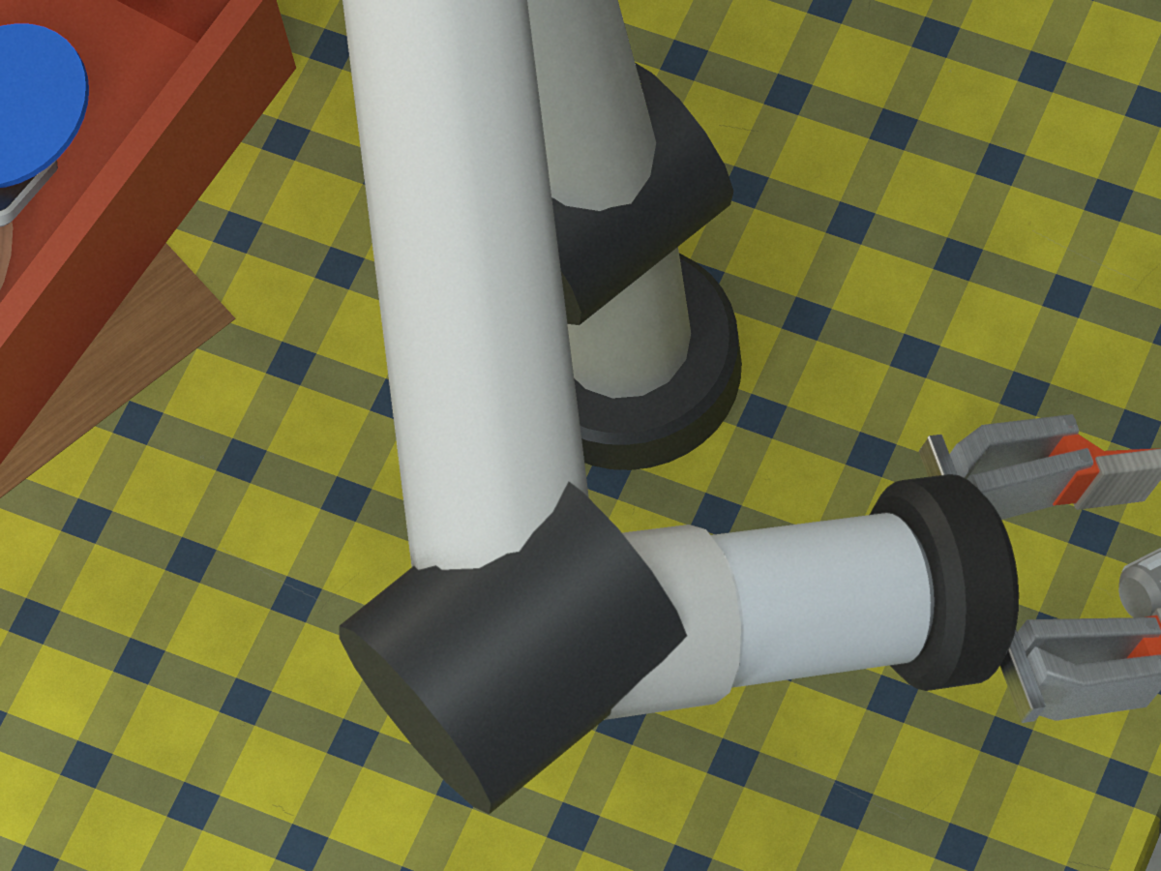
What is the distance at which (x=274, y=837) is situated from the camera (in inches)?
76.28

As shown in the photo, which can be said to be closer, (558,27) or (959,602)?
(959,602)

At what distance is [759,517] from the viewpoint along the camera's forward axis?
6.511 feet

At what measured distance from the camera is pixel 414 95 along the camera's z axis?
1424mm

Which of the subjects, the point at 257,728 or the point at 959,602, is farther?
the point at 257,728

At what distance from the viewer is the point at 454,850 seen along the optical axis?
75.86 inches

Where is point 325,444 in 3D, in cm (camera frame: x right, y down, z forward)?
(-12.0, 0.4, 202.2)

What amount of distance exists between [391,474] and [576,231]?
23.2 centimetres

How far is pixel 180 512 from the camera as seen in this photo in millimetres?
2013

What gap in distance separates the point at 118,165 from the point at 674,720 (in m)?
0.369

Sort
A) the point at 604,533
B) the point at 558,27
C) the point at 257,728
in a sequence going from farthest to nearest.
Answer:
the point at 257,728, the point at 558,27, the point at 604,533

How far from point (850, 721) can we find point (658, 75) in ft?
1.152

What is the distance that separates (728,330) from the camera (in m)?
1.989

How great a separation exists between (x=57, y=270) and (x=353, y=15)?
0.577 m

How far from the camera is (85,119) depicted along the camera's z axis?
6.914ft

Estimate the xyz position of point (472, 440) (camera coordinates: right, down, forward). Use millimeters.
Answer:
(-36, 2, 1418)

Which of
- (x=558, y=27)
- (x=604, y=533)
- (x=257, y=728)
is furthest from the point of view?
(x=257, y=728)

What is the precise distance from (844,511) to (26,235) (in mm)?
423

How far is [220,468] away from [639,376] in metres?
0.209

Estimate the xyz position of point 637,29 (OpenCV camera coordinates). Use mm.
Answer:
(28, -198, 2105)

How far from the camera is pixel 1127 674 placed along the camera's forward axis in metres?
1.495

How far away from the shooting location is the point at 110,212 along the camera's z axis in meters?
2.008
